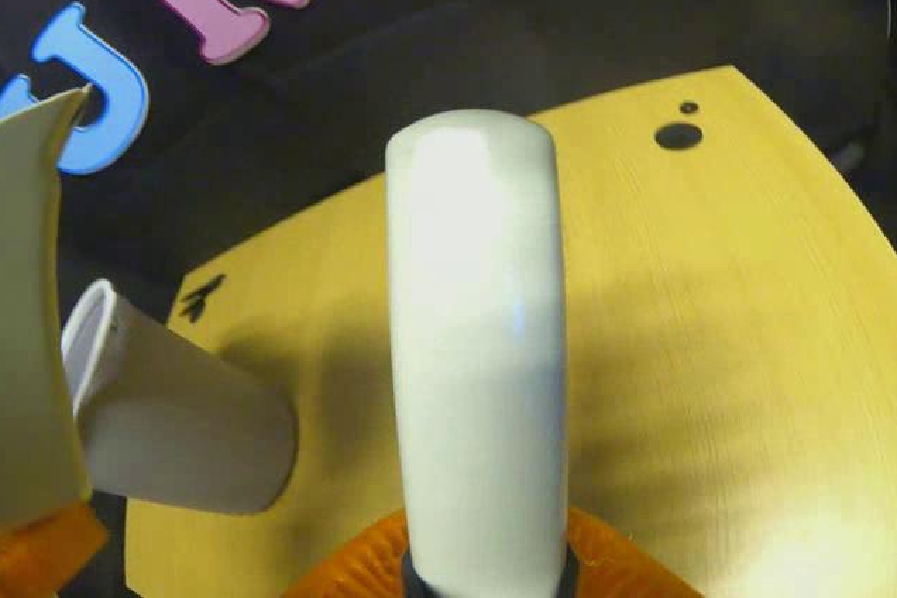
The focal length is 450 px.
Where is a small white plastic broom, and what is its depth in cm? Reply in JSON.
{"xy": [477, 373], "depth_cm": 8.8}
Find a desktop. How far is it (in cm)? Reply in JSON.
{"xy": [776, 373], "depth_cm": 28.1}
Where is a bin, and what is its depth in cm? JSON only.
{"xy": [169, 408], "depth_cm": 29.7}
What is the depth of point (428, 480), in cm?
9.2
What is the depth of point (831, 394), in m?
0.25
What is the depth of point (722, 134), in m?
0.41
